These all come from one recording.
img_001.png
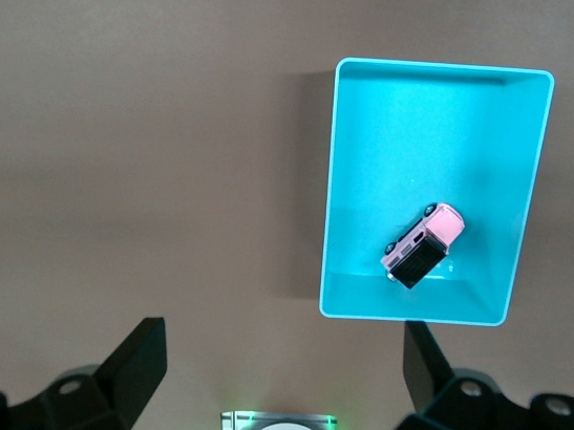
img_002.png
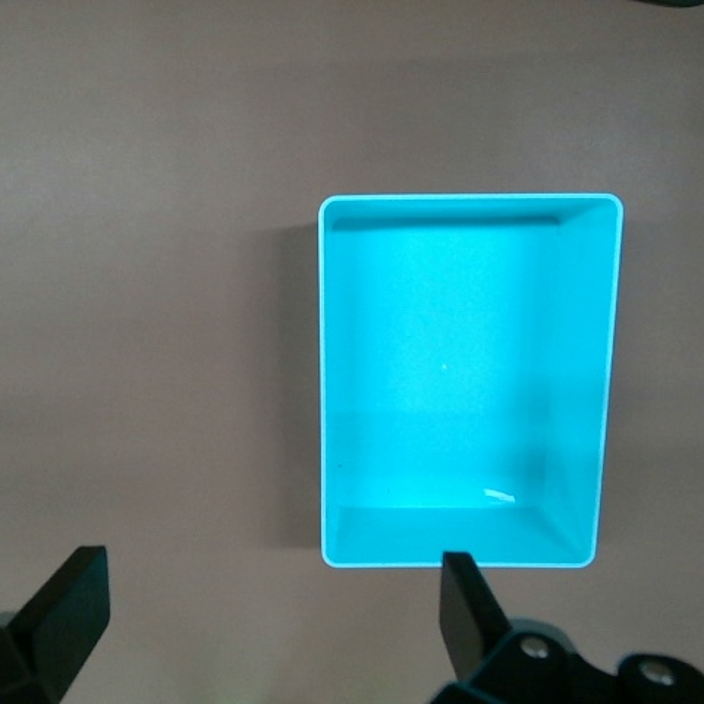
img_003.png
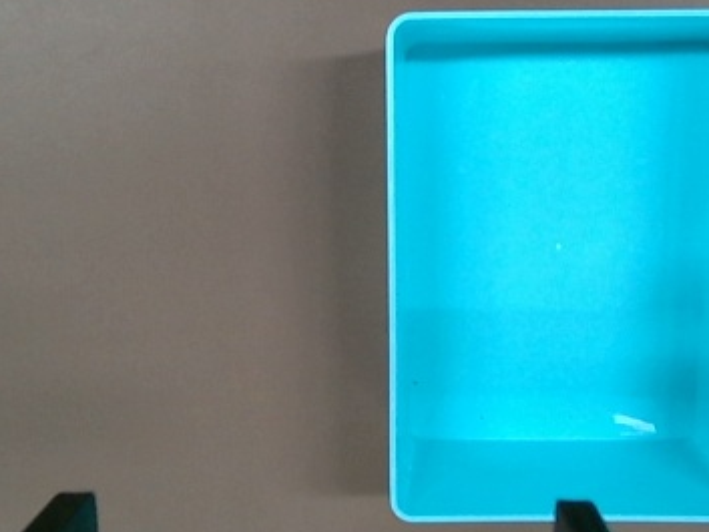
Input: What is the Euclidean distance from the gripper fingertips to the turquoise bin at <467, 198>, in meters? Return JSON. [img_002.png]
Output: {"estimate_m": 0.348}
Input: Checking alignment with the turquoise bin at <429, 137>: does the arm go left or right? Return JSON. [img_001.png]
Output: {"estimate": "right"}
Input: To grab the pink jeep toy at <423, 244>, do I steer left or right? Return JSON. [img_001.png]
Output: {"estimate": "right"}
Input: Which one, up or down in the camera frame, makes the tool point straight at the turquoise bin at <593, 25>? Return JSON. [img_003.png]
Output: {"estimate": "up"}
